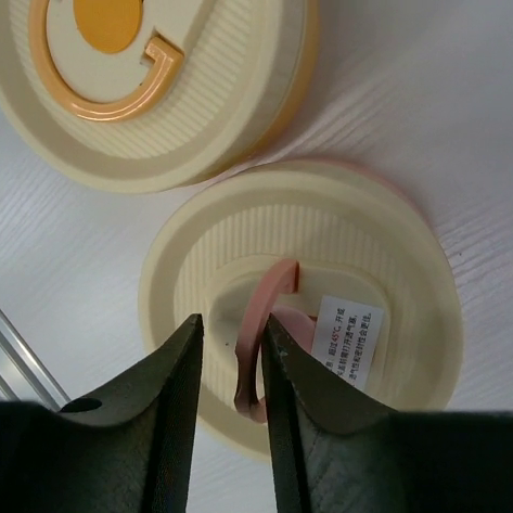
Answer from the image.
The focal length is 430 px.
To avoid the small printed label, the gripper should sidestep left.
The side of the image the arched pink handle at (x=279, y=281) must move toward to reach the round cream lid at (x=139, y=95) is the left.
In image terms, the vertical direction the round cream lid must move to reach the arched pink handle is down.
